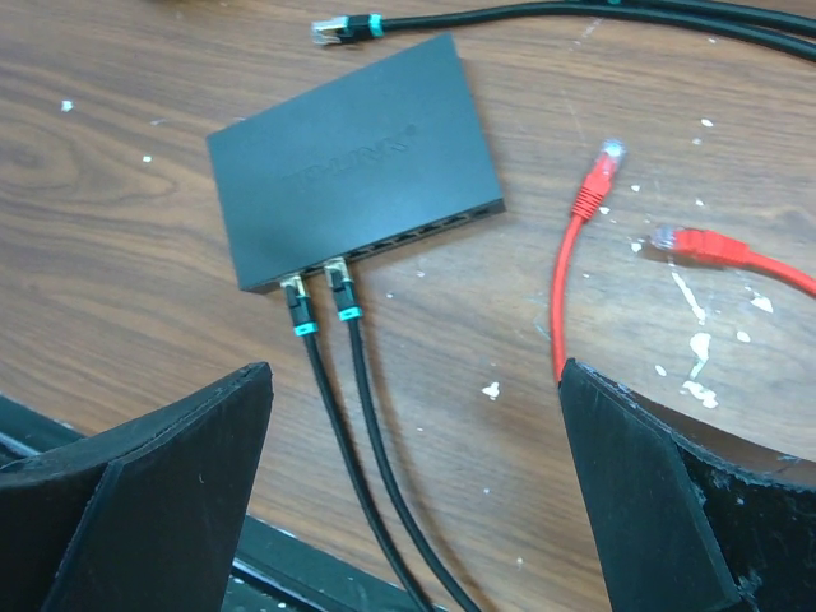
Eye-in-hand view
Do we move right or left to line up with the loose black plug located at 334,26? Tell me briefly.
Left, as far as I can tell.
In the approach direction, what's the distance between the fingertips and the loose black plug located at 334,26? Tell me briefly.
Close to 0.245 meters.
